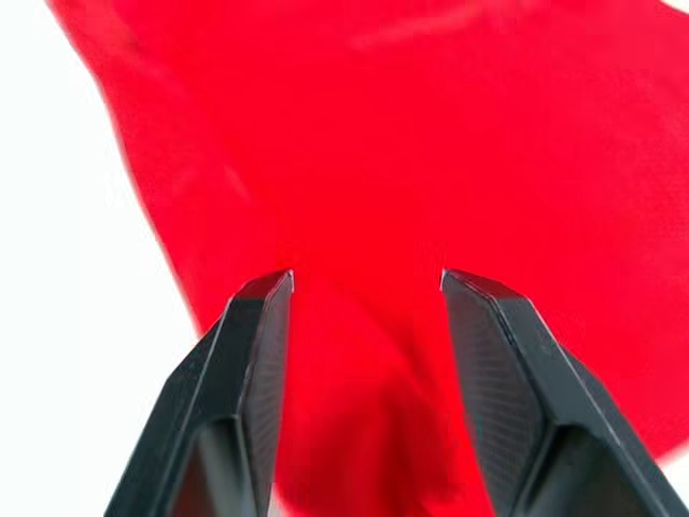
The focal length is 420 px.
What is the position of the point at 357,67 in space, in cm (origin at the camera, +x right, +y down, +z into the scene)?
(0.6, -8.5, 19.0)

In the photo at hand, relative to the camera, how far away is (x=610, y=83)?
181mm

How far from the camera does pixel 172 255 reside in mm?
137

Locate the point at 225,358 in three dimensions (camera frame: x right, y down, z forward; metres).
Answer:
(-0.018, 0.016, 0.064)

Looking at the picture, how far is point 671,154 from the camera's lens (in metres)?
0.160

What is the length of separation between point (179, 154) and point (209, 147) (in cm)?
1.1

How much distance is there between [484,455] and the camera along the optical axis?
73mm

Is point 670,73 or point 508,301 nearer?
point 508,301

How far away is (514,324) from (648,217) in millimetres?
113

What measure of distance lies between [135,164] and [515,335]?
149mm

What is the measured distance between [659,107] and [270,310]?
18.9 centimetres

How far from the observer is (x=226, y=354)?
0.064 meters

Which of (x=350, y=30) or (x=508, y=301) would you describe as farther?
(x=350, y=30)

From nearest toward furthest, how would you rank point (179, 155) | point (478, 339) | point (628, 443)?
point (628, 443) < point (478, 339) < point (179, 155)

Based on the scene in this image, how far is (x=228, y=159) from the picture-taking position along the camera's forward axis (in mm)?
157

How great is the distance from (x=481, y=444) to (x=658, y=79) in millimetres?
190

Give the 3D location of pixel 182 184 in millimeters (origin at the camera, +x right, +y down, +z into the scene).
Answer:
(-58, -25, 150)

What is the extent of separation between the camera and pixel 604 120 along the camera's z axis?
0.561ft

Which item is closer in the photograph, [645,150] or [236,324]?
[236,324]

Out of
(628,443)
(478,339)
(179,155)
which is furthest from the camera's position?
(179,155)

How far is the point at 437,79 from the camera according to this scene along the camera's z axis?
0.612 feet

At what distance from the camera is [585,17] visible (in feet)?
0.663

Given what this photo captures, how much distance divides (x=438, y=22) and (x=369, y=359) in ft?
0.572
